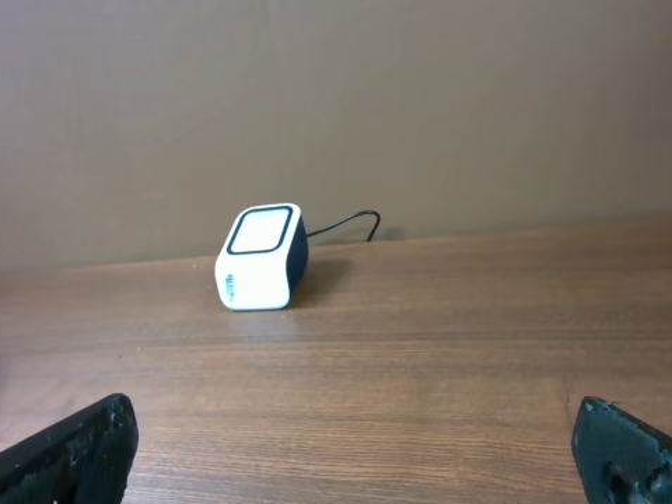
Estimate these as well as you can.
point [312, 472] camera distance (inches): 12.3
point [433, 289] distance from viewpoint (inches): 19.6
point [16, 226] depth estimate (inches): 31.6
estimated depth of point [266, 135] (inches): 25.0
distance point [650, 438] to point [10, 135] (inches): 34.9
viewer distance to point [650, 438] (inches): 2.8
